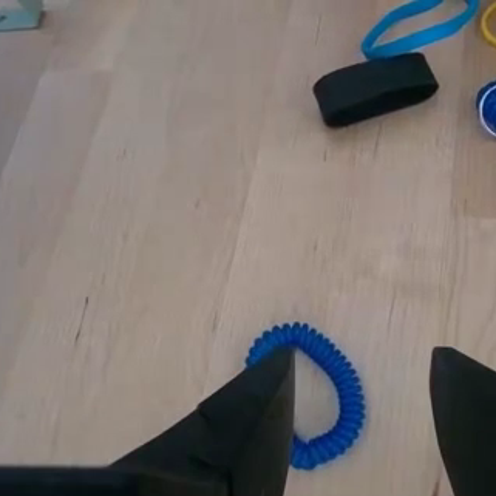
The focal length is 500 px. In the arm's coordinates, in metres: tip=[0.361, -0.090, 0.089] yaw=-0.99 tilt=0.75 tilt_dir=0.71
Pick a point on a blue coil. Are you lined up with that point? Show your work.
Blue coil: at (315, 450)
Spot straight below the gripper: (372, 422)
Error right in the image ≈ -0.022 m
Error up in the image ≈ -0.010 m
Image right, in the arm's axes = (cos(yaw), sin(yaw)) = (cos(-0.99), sin(-0.99)) = (0.549, -0.836)
Image up, in the arm's axes = (-sin(yaw), cos(yaw)) = (0.836, 0.549)
Move = error right × image right + error up × image up = -0.022 × (0.549, -0.836) + (-0.010) × (0.836, 0.549) = (-0.020, 0.013) m
Target = tip + move = (0.361, -0.090) + (-0.020, 0.013) = (0.341, -0.077) m
Length of the move = √((-0.020)² + 0.013²) = 0.024 m
Lined up (within 0.02 m)? 0.024 ≥ 0.02, so no
